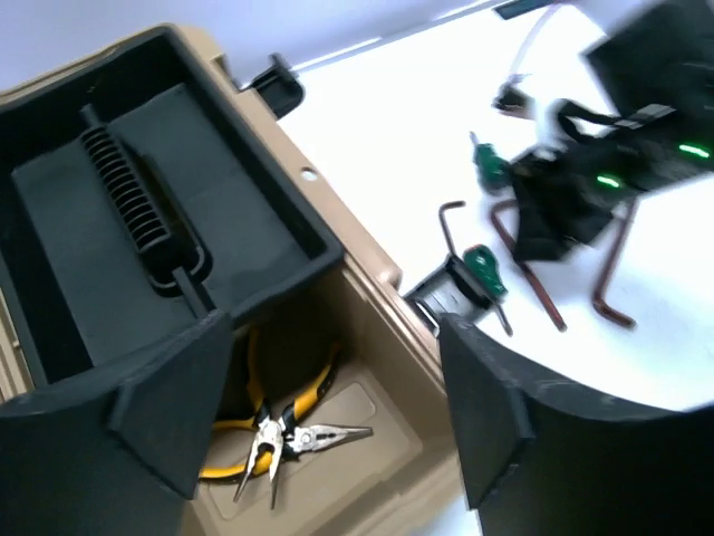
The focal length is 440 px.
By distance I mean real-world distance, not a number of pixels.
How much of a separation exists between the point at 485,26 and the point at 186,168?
52.3 centimetres

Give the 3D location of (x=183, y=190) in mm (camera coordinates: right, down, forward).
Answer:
(-138, -68, 365)

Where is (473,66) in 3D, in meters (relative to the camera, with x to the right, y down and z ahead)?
(0.176, -0.290, 0.613)

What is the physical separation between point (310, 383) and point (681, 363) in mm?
367

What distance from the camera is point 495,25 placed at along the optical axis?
652 millimetres

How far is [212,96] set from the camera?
34.9 cm

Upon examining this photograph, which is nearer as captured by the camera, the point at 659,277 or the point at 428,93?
the point at 659,277

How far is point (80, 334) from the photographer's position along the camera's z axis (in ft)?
1.04

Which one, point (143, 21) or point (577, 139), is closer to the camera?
point (577, 139)

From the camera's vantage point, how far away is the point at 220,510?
1.233ft

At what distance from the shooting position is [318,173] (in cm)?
32.1

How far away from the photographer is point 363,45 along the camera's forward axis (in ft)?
2.11

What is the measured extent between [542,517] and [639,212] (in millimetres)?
542

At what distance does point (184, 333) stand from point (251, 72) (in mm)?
580

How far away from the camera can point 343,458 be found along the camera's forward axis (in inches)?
15.49

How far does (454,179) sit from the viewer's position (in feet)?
1.73

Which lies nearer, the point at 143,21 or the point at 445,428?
the point at 445,428
